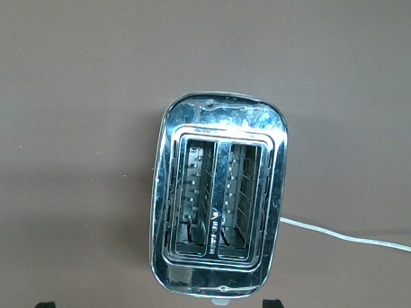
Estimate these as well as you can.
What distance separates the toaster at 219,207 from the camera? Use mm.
415 mm
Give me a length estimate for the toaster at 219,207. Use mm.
246 mm
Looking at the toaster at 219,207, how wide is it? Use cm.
15.5 cm
